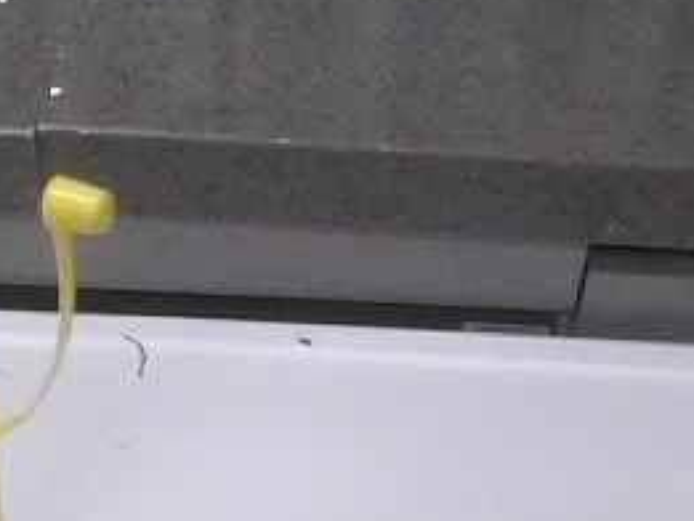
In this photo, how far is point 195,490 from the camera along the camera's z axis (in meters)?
0.48

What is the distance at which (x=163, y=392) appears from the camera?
1.704 feet

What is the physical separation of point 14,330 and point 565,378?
0.23 m

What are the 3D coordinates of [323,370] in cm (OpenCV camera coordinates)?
(-1.0, 4.5, 53.6)

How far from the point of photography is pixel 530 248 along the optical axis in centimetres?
54.1

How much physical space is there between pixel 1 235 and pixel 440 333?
0.19 metres

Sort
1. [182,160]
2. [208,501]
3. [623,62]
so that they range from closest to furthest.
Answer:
[208,501] < [182,160] < [623,62]

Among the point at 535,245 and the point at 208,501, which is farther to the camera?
the point at 535,245

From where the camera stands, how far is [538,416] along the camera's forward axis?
1.716ft

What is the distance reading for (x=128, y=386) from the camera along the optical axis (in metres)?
0.52

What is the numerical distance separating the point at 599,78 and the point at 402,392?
0.518 feet

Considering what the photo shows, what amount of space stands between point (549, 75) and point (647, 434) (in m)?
0.15

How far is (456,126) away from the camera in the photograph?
521mm

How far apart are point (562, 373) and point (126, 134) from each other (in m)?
0.20

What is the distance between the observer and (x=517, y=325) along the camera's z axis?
0.57 meters

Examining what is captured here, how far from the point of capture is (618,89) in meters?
0.55

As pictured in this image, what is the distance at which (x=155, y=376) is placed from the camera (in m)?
0.53

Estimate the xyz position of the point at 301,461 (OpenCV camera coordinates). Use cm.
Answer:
(-1.7, 7.6, 49.4)

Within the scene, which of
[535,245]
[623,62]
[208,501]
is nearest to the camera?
[208,501]

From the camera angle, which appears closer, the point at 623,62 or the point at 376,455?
the point at 376,455

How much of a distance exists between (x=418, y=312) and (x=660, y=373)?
0.10 metres

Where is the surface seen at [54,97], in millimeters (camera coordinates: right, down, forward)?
(-116, -65, 517)

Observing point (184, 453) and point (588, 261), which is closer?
point (184, 453)
